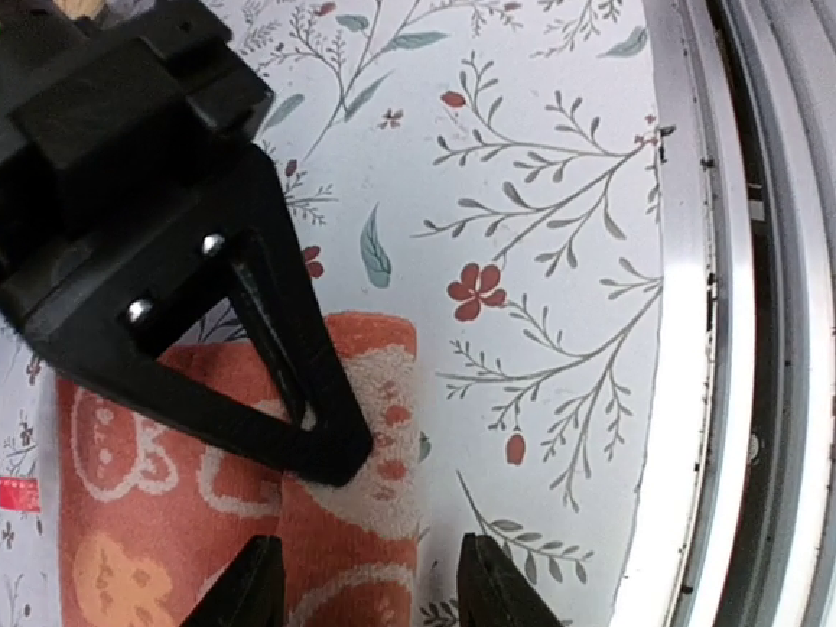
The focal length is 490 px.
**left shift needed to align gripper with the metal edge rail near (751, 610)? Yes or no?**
No.

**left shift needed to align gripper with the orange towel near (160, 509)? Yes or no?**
Yes.

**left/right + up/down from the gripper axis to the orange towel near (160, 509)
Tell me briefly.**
You'd move 6.9 cm to the left and 3.4 cm down.

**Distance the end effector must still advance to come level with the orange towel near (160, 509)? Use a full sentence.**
Along the gripper's pointing direction, the orange towel near (160, 509) lies ahead of the fingertips by 3.8 cm.

